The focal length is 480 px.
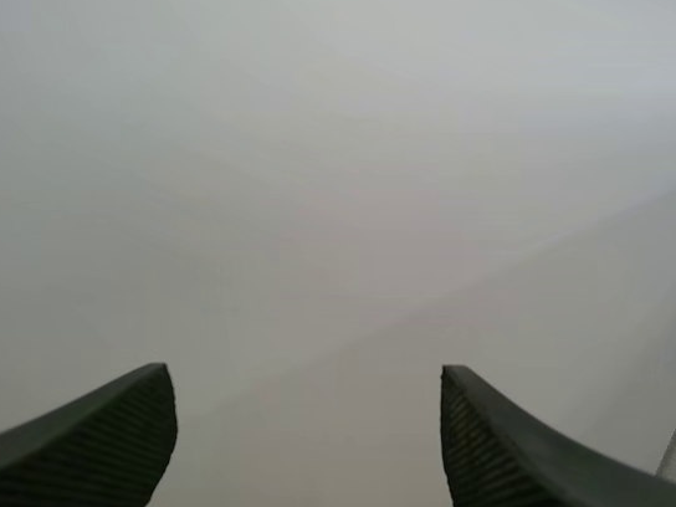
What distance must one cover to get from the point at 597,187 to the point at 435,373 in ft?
0.68

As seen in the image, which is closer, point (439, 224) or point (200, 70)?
point (200, 70)

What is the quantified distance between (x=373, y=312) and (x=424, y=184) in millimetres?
114

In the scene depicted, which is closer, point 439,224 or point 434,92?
point 434,92

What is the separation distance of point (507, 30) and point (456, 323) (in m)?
0.23

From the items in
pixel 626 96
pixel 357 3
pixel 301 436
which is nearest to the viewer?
pixel 357 3

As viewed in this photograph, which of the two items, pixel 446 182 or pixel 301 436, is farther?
pixel 301 436

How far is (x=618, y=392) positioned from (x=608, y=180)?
0.685 ft

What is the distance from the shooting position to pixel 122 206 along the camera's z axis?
14.36 inches

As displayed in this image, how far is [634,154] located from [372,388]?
292 mm

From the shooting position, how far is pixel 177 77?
337 mm

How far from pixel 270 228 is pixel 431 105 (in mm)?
152

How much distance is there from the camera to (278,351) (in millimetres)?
410

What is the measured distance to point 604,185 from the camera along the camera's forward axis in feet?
1.24

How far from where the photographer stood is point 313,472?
1.488ft

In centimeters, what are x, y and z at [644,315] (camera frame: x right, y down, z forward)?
(27.7, 5.6, 41.9)

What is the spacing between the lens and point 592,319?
417 mm

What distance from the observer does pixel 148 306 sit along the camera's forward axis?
0.39m

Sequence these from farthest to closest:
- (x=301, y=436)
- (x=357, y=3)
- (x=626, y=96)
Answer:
(x=301, y=436)
(x=626, y=96)
(x=357, y=3)

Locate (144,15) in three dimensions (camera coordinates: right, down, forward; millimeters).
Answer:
(-128, -158, 324)

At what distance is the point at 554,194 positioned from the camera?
378mm

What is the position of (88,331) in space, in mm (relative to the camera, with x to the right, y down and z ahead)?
(-201, 63, 396)

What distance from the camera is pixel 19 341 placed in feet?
1.30
